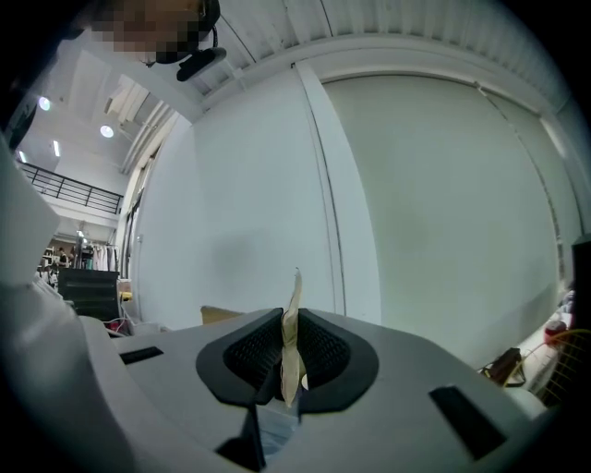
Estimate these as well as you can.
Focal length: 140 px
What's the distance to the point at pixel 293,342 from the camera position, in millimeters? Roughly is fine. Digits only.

95

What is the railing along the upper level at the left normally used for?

Preventing people from falling

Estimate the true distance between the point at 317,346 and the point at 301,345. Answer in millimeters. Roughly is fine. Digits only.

24

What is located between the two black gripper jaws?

A thin, tan, upright object

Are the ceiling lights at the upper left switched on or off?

The ceiling lights are switched on.

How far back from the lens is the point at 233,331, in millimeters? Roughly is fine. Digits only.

65

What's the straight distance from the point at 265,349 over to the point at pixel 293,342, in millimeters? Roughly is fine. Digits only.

27

